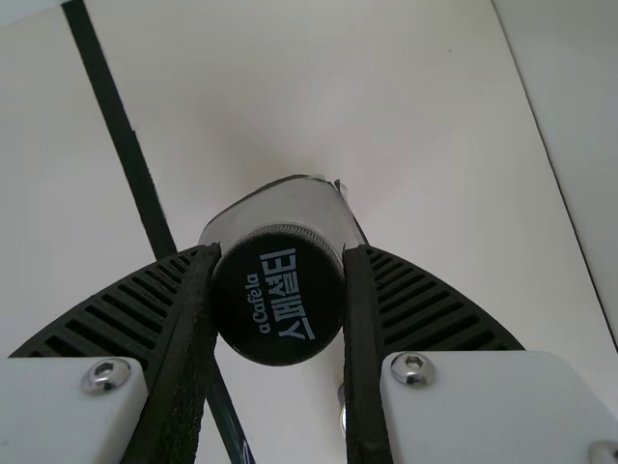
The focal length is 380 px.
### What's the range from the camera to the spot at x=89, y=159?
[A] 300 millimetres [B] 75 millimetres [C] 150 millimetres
A

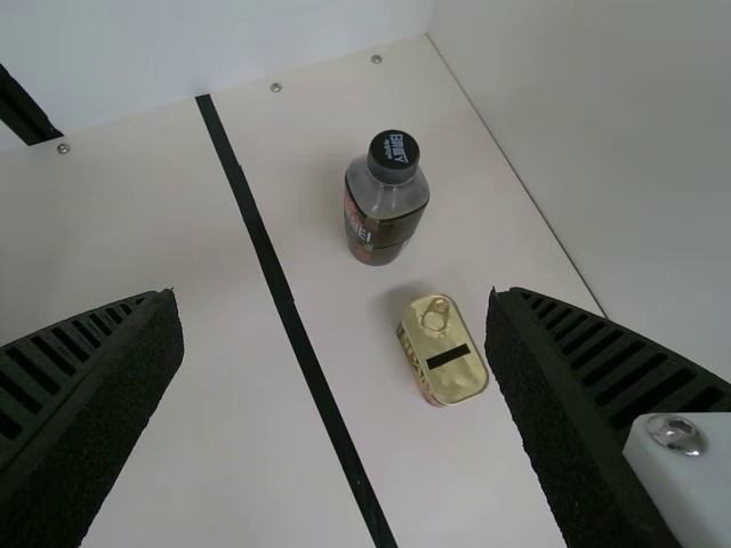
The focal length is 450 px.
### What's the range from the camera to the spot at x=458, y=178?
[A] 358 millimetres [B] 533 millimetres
B

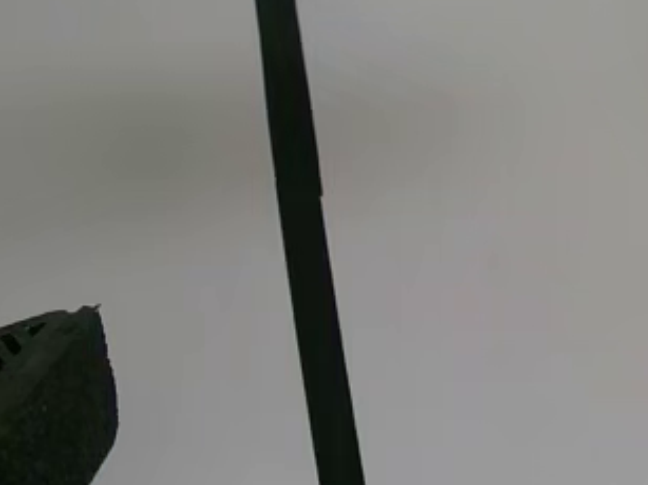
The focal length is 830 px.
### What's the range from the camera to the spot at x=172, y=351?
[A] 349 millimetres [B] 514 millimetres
A

